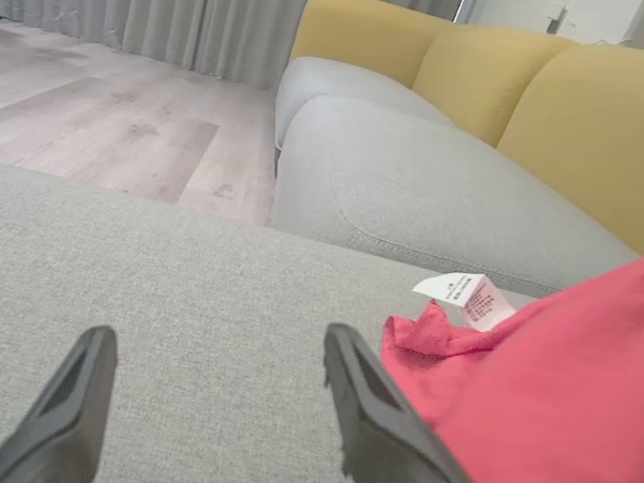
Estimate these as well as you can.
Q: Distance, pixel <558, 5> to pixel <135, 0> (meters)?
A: The distance from pixel <558, 5> to pixel <135, 0> is 2.45 meters.
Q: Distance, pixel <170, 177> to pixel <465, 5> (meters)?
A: The distance from pixel <170, 177> to pixel <465, 5> is 2.58 meters.
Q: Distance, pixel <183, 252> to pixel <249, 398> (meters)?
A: The distance from pixel <183, 252> to pixel <249, 398> is 0.15 meters.
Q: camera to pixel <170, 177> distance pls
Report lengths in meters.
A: The camera sees pixel <170, 177> at a depth of 1.60 meters.
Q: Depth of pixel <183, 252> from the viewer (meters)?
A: The z-distance from the camera to pixel <183, 252> is 0.37 meters.
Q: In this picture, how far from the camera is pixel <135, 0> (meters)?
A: As far as I can tell, pixel <135, 0> is 3.41 meters from the camera.
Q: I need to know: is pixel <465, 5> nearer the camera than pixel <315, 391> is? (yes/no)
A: No
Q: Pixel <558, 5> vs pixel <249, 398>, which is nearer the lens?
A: Of pixel <558, 5> and pixel <249, 398>, nearest the camera position is pixel <249, 398>.
